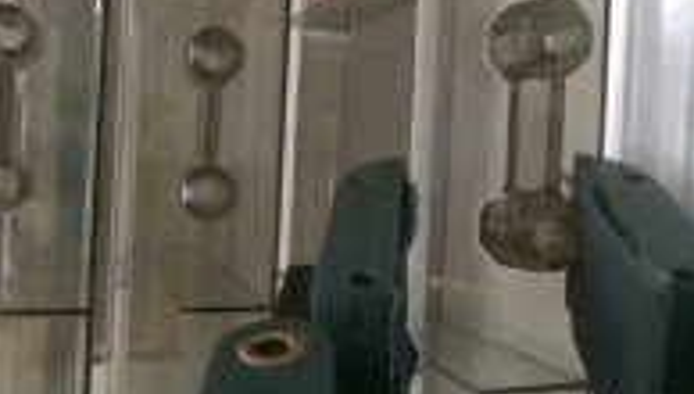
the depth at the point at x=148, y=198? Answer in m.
That's 0.15 m.
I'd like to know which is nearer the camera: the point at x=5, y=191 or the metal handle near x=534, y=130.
The metal handle near x=534, y=130 is closer.
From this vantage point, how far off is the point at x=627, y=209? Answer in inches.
Approximately 3 in.
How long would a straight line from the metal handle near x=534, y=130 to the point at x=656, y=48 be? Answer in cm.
Close to 3 cm.
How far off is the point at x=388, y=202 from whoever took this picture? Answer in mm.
About 88 mm from the camera.
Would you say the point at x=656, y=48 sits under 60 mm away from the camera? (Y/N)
N
